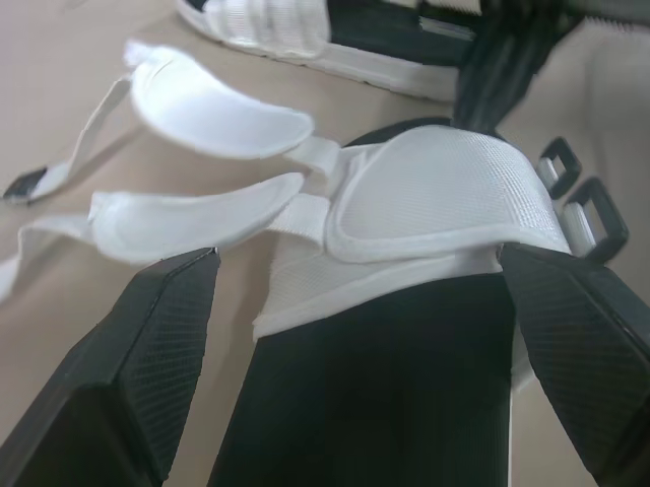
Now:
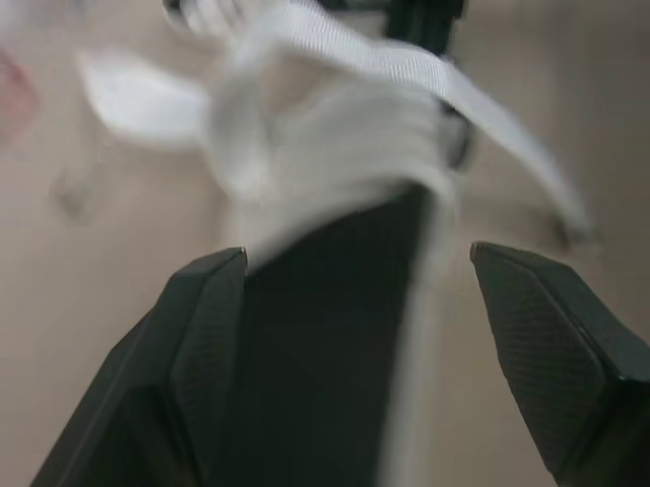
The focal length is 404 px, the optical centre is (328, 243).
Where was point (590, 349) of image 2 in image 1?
on the gripper
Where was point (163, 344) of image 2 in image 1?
on the gripper
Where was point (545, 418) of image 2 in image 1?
on the gripper
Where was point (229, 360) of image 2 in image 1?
on the gripper
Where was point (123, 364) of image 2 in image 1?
on the gripper
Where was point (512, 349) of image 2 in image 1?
on the gripper
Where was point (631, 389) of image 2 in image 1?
on the gripper
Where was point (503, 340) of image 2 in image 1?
on the gripper
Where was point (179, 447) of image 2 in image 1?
on the gripper
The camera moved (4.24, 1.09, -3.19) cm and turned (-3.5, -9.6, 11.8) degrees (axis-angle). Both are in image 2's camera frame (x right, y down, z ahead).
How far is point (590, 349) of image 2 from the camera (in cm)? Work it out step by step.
Same point in image 1: it moves with the camera, so can't triangulate
Depth by eye ~ 5.9 cm
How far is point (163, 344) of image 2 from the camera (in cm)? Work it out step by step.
Same point in image 1: it moves with the camera, so can't triangulate
Depth by eye ~ 6.0 cm
